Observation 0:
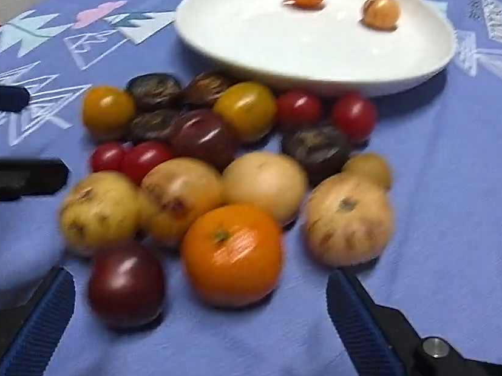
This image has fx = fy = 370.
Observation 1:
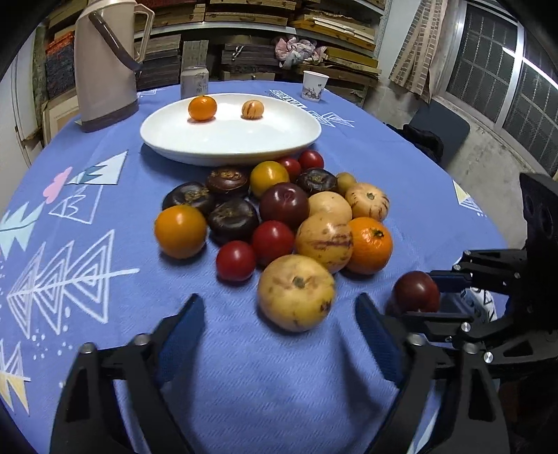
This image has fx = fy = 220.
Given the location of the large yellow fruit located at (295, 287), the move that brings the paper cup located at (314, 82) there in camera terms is 3.3 inches left, 17.5 inches down and 13.8 inches back.
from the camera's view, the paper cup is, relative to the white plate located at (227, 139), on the right.
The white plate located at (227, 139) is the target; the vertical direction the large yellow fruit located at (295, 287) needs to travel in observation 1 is up.
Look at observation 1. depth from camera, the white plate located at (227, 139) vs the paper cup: closer
